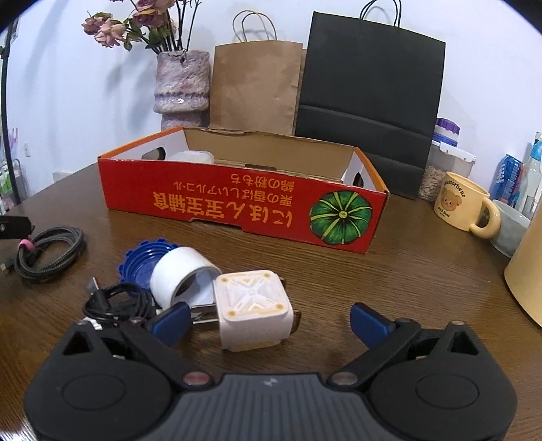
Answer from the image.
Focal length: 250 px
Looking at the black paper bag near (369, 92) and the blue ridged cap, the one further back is the black paper bag.
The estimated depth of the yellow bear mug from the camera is 32.1 cm.
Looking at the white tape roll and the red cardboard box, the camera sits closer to the white tape roll.
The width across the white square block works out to 4.1 cm.
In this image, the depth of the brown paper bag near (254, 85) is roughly 44.0 cm.
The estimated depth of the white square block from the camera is 13.6 cm.
